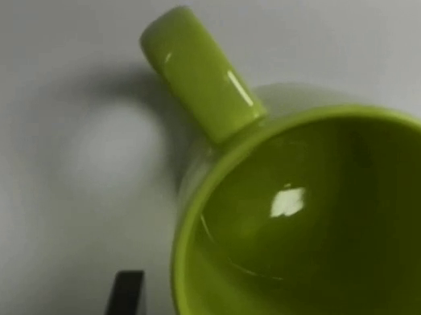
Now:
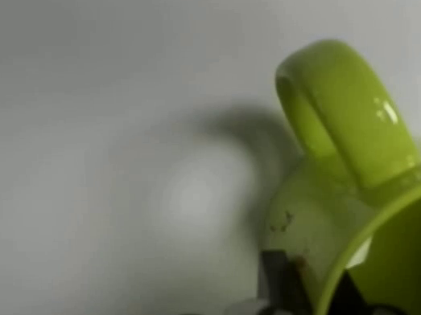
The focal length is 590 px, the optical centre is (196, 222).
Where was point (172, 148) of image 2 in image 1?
[98, 190]
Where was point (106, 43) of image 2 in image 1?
[36, 97]
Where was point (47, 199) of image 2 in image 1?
out of view
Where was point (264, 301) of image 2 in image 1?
on the gripper
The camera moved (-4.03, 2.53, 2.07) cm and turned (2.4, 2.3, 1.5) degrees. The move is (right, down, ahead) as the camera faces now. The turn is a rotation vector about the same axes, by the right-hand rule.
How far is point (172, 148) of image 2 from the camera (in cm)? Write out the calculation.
In image 1: (98, 190)
Lens distortion: small
With the camera's turn undone = (98, 190) rotated by (-2.4, -2.3, -1.5) degrees = (73, 217)
Shift in x = 73 - 172 = -99 px
Pixels from centre = 73 - 196 = -123 px
Depth = (focal length × move right - pixels from centre × move ahead) / shift = (590 × (-4.03) - (-123) × 2.07) / (-99) = (-2377.7 - (-254.61)) / (-99) = -2123.09 / (-99) = 21.4 cm
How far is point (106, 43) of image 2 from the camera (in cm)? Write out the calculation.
In image 1: (36, 97)
Lens distortion: small
With the camera's turn undone = (36, 97) rotated by (-2.4, -2.3, -1.5) degrees = (9, 126)
Shift in x = 9 - 106 = -97 px
Pixels from centre = 9 - 196 = -187 px
Depth = (focal length × move right - pixels from centre × move ahead) / shift = (590 × (-4.03) - (-187) × 2.07) / (-97) = (-2377.7 - (-387.09)) / (-97) = -1990.61 / (-97) = 20.5 cm
